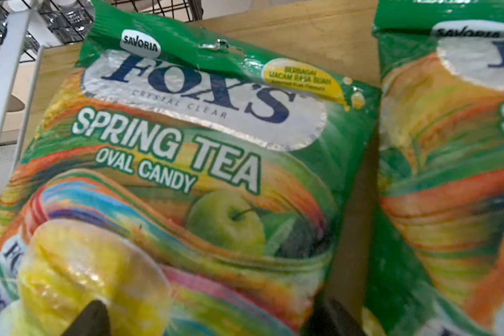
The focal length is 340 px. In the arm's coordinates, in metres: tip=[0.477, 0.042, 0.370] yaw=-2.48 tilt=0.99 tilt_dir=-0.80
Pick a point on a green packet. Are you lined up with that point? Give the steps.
Green packet: pixel (180, 157)
Where the gripper would land if lowered vertically: (210, 319)
Error right in the picture: about -0.008 m
Error up in the picture: about 0.043 m
Picture right, in the arm's axes = (cos(yaw), sin(yaw)) = (cos(-2.48), sin(-2.48)) = (-0.789, -0.614)
Picture up, in the arm's axes = (-sin(yaw), cos(yaw)) = (0.614, -0.789)
Move = error right * picture right + error up * picture up = -0.008 * (-0.789, -0.614) + 0.043 * (0.614, -0.789) = (0.033, -0.029) m
Goal = tip + move = (0.477, 0.042) + (0.033, -0.029) = (0.510, 0.013) m
Distance to move = sqrt(0.033^2 + (-0.029)^2) = 0.044 m
Lined up (within 0.02 m)? 0.044 >= 0.02, so no
